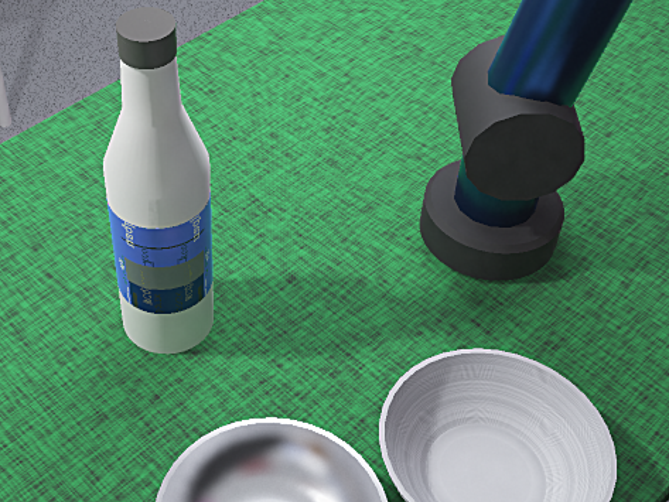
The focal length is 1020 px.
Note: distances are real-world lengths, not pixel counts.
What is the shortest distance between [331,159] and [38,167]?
0.223 meters

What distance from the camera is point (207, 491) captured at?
57.3cm

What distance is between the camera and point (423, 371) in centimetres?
61.1

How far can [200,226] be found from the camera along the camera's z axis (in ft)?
1.912

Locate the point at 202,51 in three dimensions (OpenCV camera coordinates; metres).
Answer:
(-0.113, -0.171, 0.869)

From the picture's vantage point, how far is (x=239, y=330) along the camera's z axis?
666 mm

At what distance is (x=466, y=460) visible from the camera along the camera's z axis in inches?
23.95

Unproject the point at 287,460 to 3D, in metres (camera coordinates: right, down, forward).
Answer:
(-0.027, 0.119, 0.589)

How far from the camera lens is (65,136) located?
783 millimetres

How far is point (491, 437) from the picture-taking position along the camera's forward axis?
2.035 ft

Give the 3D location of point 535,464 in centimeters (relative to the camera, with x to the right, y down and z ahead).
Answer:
(11.4, 12.3, 61.0)

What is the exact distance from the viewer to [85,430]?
0.605m

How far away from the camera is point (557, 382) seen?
2.008 feet

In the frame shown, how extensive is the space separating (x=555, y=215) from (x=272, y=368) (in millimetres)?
219
